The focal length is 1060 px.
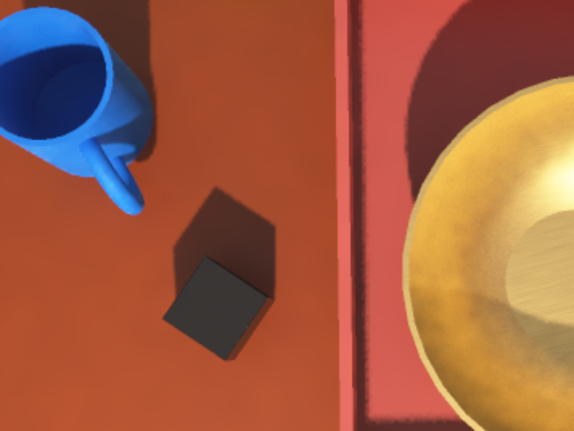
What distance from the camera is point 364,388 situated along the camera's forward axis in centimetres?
57.3

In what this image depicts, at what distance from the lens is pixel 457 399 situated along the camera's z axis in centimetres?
50.4

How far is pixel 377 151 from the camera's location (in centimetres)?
58.8

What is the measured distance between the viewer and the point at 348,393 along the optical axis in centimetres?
45.8

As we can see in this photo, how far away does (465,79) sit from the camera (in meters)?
0.59

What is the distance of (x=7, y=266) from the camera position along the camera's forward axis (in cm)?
60.0

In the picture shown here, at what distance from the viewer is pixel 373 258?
0.58 meters

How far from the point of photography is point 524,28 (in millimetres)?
590
